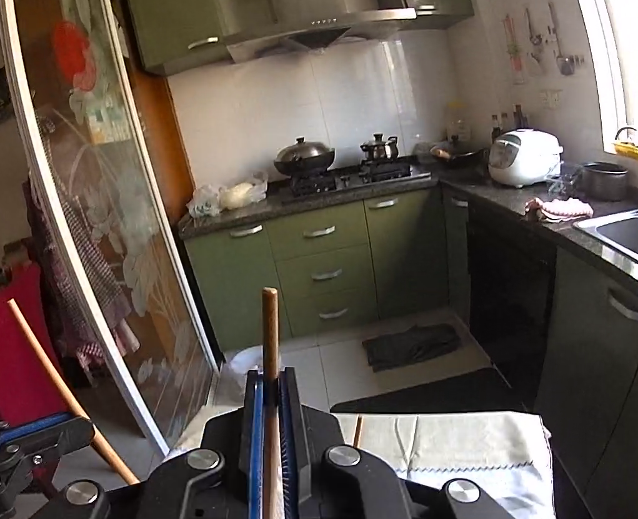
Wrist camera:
The spot at 504,403 and the spot at 187,110 differ in depth, and the closer of them is the spot at 504,403.
The z-distance from the camera to the spot at 96,384 is one hundred ninety-eight centimetres.
Between the spot at 74,469 and the spot at 79,326, the one lying at greater depth is the spot at 74,469.
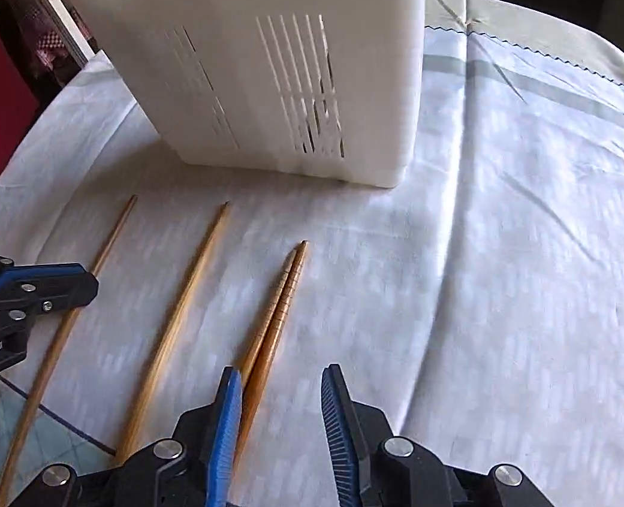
The spot at 49,41 and the spot at 245,452 differ in depth, and the closer of them is the spot at 245,452.
The z-distance from the camera to the spot at 153,293 is seventeen centimetres.
Between the spot at 374,132 and the spot at 340,40, the one lying at greater depth is the spot at 374,132.
